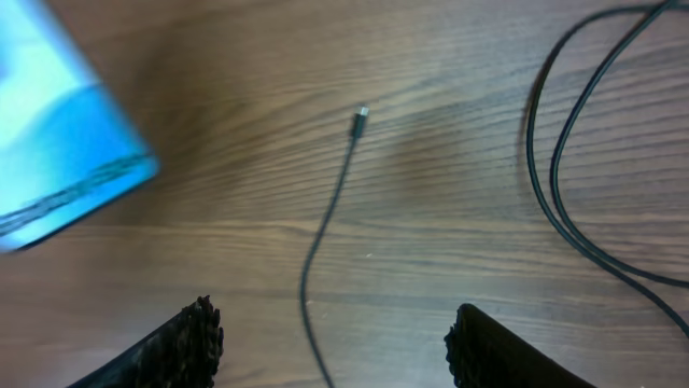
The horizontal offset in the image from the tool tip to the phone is 5.2 inches to the left.
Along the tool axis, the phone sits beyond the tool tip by 3.6 inches.
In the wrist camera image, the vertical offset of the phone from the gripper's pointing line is 0.6 inches up.
